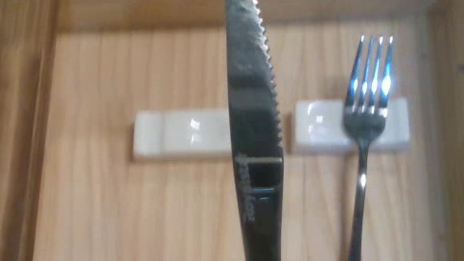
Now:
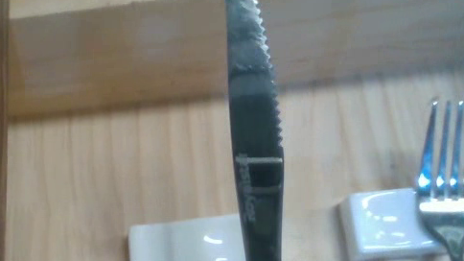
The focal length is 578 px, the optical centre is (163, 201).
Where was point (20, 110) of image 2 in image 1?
[65, 23]
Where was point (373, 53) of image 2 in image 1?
[330, 2]
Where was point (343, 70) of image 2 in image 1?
[309, 14]
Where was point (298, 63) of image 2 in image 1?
[274, 5]
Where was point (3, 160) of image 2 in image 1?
[54, 41]
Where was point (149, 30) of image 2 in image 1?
out of view
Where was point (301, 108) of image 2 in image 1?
[275, 41]
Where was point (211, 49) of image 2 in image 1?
out of view
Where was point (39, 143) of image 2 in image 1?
[77, 49]
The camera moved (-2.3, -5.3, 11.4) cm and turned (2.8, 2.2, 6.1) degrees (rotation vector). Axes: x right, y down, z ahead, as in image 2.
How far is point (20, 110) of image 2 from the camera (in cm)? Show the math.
In image 1: (65, 23)
Lens distortion: small
Corrected for the turn = (65, 23) rotated by (-2.8, -2.2, -6.1) degrees = (27, 65)
Parallax in y = 65 - 110 = -45 px
Pixels from centre = 65 - 201 = -136 px
Depth = (focal length × move down - pixels from centre × move ahead) / parallax = (578 × (-5.3) - (-136) × 11.4) / (-45) = (-3063.4 - (-1550.4)) / (-45) = -1513 / (-45) = 33.6 cm
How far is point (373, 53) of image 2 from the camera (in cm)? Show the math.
In image 1: (330, 2)
Lens distortion: small
Corrected for the turn = (330, 2) rotated by (-2.8, -2.2, -6.1) degrees = (284, 20)
Parallax in x = 284 - 373 = -89 px
Pixels from centre = 284 - 163 = 121 px
Depth = (focal length × move right - pixels from centre × move ahead) / parallax = (578 × (-2.3) - 121 × 11.4) / (-89) = (-1329.4 - 1379.4) / (-89) = -2708.8 / (-89) = 30.4 cm
